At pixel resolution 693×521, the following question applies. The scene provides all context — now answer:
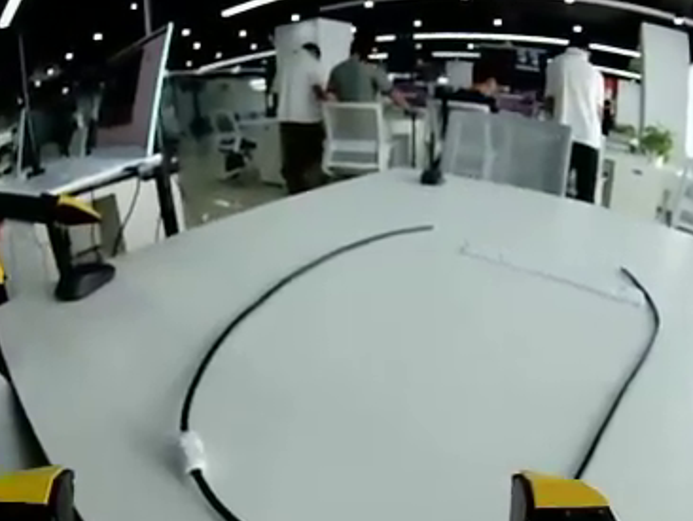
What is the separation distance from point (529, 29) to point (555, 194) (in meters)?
5.258

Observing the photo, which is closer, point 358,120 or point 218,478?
point 218,478

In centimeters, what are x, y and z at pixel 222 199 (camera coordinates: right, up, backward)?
(-124.7, 63.0, -391.9)

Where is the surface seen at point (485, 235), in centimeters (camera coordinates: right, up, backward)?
(24.5, 4.5, -67.5)

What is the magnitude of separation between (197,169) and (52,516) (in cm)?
517.9

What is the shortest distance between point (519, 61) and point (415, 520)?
3.527m

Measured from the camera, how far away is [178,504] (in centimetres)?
20.0

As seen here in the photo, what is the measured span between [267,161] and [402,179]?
11.583 ft

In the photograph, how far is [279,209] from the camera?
81.9cm

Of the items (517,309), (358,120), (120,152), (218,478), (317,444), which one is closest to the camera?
(218,478)

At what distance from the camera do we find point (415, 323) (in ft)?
1.356

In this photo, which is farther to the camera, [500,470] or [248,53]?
[248,53]

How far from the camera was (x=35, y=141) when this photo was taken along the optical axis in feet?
3.598

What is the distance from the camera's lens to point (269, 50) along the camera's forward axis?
16.565 feet

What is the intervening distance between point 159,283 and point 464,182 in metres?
0.890

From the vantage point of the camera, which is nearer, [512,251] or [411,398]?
[411,398]

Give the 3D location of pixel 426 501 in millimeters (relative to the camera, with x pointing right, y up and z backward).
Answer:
(56, -147, -214)

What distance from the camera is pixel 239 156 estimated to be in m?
4.572

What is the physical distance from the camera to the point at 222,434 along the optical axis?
0.860ft

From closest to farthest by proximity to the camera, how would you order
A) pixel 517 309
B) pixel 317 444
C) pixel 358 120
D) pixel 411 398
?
pixel 317 444 < pixel 411 398 < pixel 517 309 < pixel 358 120

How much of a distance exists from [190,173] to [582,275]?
492.8 centimetres

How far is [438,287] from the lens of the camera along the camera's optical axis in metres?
0.492

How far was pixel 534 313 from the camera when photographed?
432 mm
